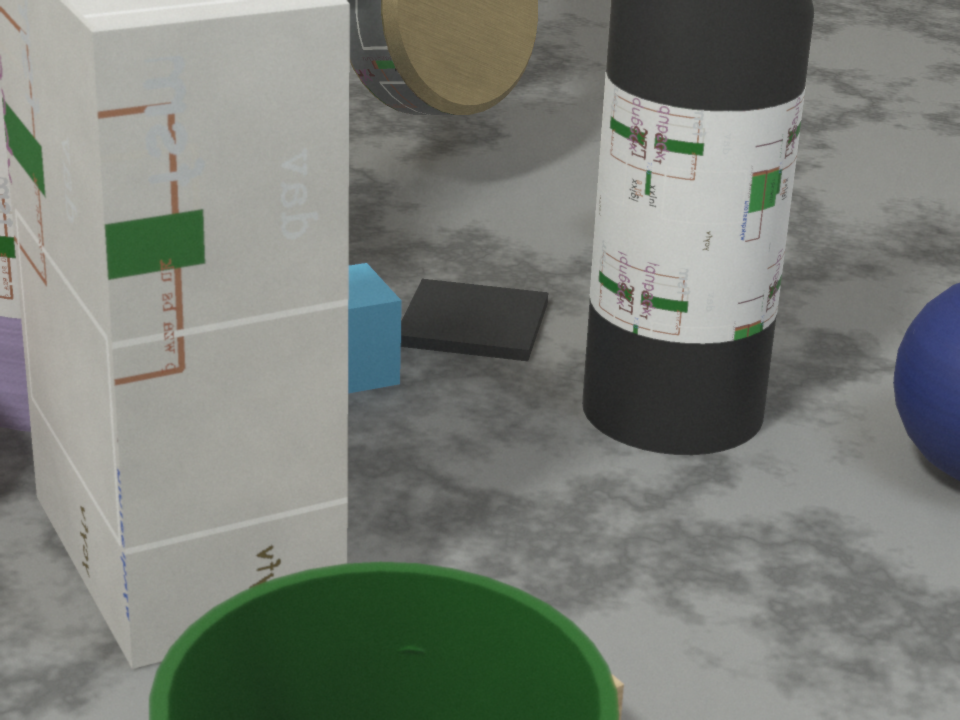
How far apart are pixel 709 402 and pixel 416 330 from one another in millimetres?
119

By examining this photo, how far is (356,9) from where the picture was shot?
717 millimetres

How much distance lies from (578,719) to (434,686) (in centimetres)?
3.5

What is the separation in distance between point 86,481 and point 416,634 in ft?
0.56

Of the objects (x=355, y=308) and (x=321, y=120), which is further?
(x=355, y=308)

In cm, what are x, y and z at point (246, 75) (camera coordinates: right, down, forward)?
(-5.3, -6.4, 41.7)

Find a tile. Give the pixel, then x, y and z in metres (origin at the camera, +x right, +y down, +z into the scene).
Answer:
[473, 319], at (-0.002, -0.014, 0.653)

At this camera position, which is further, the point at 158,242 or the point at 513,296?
the point at 513,296

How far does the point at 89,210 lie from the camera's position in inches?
16.79

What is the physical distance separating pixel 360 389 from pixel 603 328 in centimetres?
8.7

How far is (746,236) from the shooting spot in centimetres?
55.1

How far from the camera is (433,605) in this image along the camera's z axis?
33.5 centimetres

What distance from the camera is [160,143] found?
16.31 inches

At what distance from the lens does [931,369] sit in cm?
54.5

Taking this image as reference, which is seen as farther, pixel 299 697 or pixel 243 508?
pixel 243 508

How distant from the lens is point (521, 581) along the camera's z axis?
1.698 ft

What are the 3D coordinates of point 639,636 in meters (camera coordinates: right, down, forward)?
(0.043, 0.075, 0.497)

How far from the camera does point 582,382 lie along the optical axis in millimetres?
624
